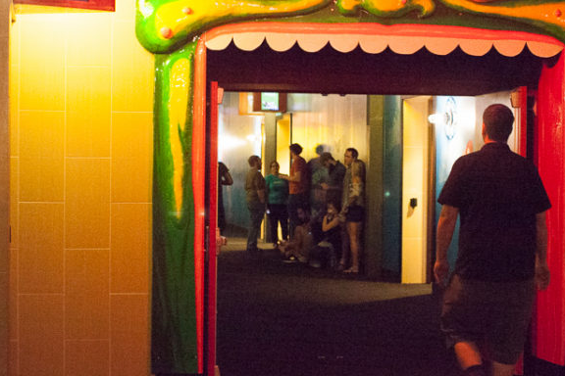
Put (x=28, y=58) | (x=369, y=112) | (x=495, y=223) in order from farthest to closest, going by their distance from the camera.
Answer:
(x=369, y=112), (x=28, y=58), (x=495, y=223)

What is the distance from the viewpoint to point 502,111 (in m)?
5.03

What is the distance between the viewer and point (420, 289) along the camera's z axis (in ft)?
37.0

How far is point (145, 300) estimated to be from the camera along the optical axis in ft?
20.0

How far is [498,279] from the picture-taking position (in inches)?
194

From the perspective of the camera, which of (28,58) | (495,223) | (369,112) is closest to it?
(495,223)

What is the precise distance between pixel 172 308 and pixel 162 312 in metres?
0.07

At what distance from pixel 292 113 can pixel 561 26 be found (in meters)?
11.8

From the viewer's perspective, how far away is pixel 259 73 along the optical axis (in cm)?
660

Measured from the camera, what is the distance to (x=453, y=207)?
5059 mm

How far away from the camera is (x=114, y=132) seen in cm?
601

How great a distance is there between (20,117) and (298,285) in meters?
5.97

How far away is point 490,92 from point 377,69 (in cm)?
89

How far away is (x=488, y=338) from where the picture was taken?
5.08 metres

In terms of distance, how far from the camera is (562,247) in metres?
6.38

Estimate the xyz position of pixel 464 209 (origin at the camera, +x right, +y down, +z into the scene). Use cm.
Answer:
(95, 11, 503)

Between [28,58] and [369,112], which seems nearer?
[28,58]

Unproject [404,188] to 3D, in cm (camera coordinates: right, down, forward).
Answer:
(148, 1, 1174)

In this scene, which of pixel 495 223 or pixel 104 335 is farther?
pixel 104 335

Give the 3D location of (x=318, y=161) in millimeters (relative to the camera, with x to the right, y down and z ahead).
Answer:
(515, -387, 13931)

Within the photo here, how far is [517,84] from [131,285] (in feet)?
9.66

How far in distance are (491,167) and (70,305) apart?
2731mm
